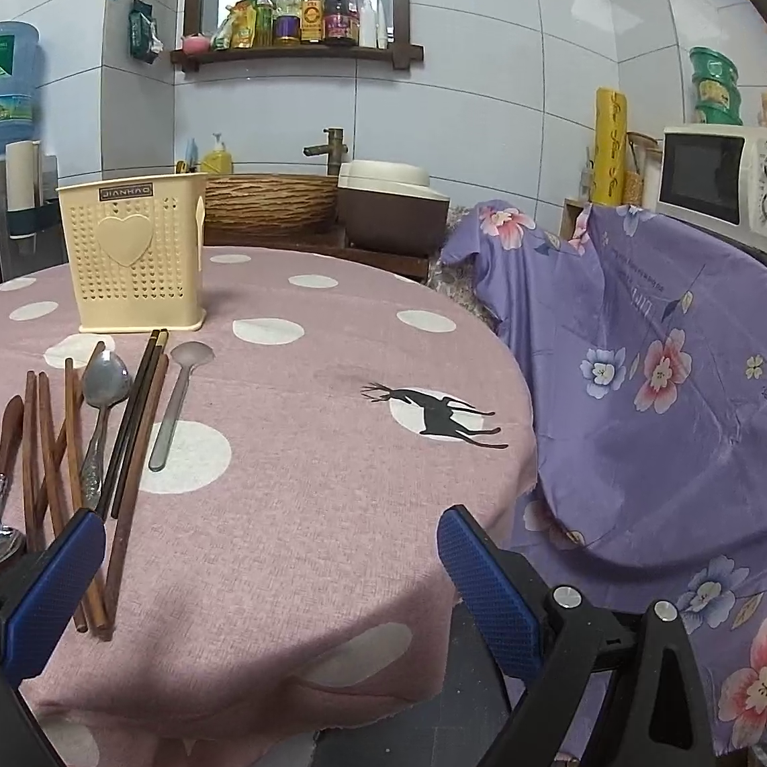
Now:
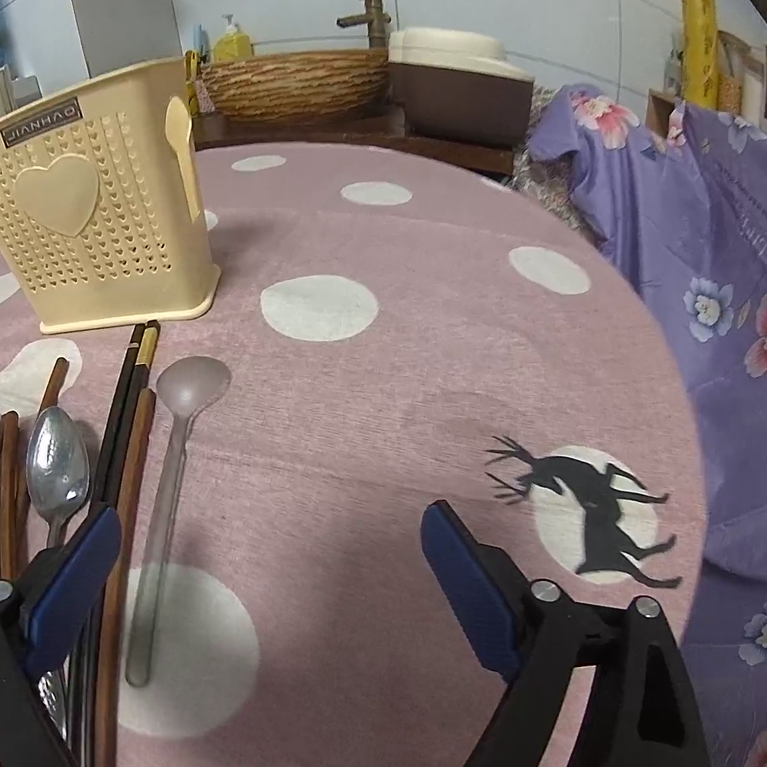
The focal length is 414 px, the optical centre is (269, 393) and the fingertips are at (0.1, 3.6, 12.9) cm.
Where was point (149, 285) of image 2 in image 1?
[165, 306]
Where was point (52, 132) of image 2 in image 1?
[132, 199]
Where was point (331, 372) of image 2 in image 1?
[274, 355]
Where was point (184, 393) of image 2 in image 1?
[187, 356]
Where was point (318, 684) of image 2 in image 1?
[266, 464]
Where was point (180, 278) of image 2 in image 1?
[186, 304]
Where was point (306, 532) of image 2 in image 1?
[258, 409]
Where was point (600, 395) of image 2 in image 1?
[444, 371]
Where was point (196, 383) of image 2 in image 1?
[194, 352]
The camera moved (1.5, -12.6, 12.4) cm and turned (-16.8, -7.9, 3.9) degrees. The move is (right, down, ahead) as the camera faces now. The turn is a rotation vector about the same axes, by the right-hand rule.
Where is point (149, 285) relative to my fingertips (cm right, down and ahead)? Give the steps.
Same point in image 1: (165, 306)
Lens distortion: small
Without the rotation = (165, 306) rotated by (16.8, 7.9, -3.9) degrees = (206, 177)
Disparity in y = 177 − 285 = -108 px
Pixels from centre = 177 − 393 = -216 px
Depth = (focal length × move down − pixels from centre × move ahead) / disparity = (414 × (-12.6) − (-216) × 12.4) / (-108) = (-5216.4 − (-2678.4)) / (-108) = -2538 / (-108) = 23.5 cm
Right of the camera ≈ -7.2 cm
Down from the camera ≈ -6.5 cm
Offset = (right, down, depth) − fingertips = (-7.2, -6.5, 23.5) − (0.1, 3.6, 12.9) = (-7.3, -10.1, 10.6) cm
Between the fingers? no
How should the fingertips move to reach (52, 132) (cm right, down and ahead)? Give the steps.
Same point in image 1: (132, 199)
Lens distortion: too large to triangulate
Estimated depth ≈ 15.9 cm
Right of the camera ≈ -11.1 cm
Down from the camera ≈ -13.3 cm
Offset = (right, down, depth) − fingertips = (-11.1, -13.3, 15.9) − (0.1, 3.6, 12.9) = (-11.2, -16.9, 3.0) cm
Between the fingers? no
